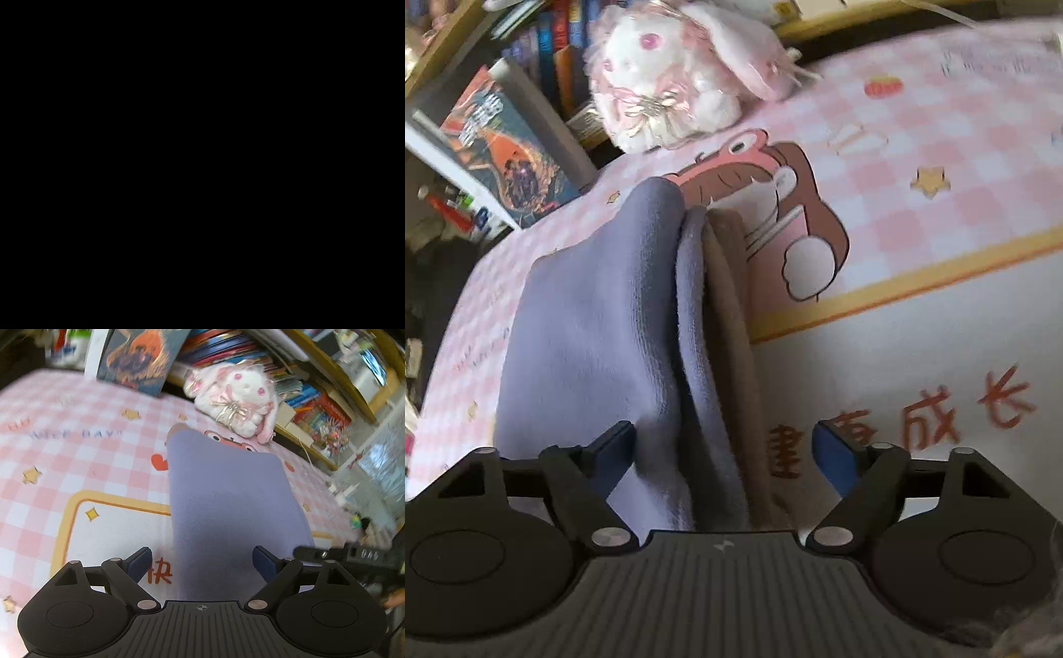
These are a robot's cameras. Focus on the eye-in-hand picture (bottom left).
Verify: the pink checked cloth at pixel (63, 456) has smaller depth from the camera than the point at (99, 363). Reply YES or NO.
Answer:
YES
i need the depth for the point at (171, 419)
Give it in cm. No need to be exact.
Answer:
around 33 centimetres
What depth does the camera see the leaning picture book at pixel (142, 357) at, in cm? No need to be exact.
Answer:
around 30 centimetres
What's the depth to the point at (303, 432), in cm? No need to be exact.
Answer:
around 54 centimetres
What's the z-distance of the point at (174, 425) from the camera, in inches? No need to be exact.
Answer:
around 13 inches
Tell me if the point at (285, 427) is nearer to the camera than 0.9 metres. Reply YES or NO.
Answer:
YES
